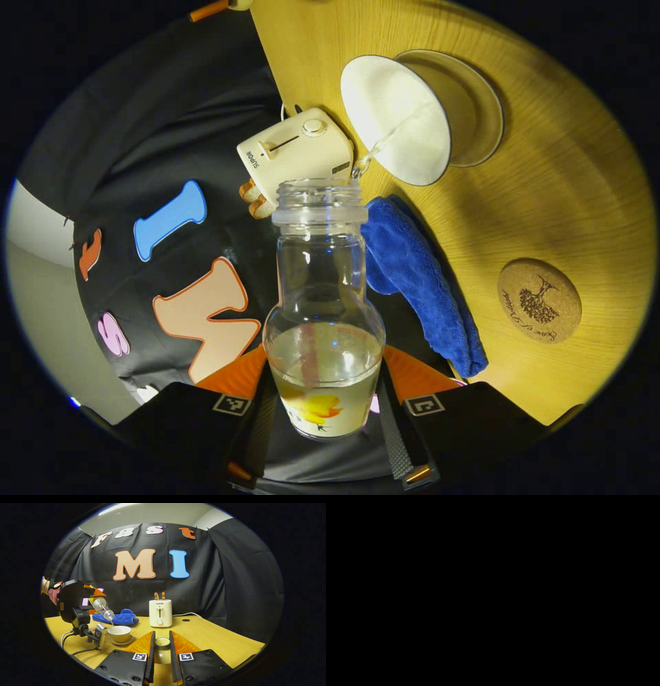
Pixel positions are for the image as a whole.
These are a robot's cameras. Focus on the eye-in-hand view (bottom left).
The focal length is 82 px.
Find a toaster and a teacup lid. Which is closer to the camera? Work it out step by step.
Toaster: at (160, 613), depth: about 41.2 cm
Teacup lid: at (162, 642), depth: about 11.5 cm
Compare the depths: 11.5 < 41.2
Closer: teacup lid
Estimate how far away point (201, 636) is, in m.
0.28
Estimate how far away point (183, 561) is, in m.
0.65
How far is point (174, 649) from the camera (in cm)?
7.9
